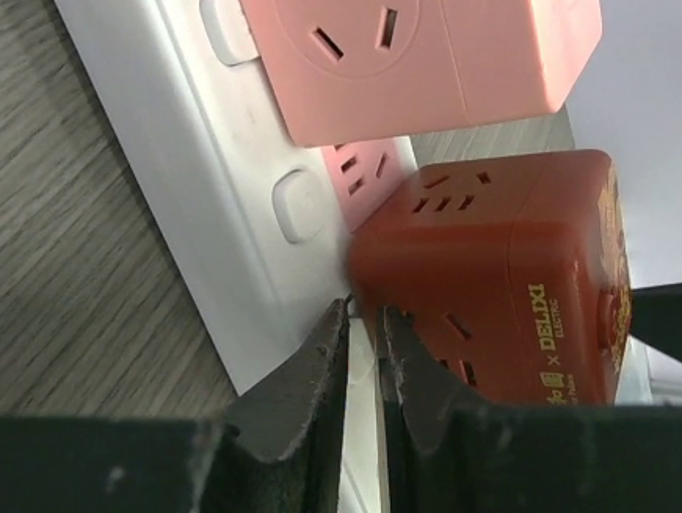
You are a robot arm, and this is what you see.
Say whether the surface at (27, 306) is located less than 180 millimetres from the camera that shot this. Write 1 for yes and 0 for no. 1
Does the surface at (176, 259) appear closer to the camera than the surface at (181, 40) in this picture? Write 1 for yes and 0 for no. 0
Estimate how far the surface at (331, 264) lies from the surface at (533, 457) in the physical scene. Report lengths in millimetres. I'd say 118 millimetres.
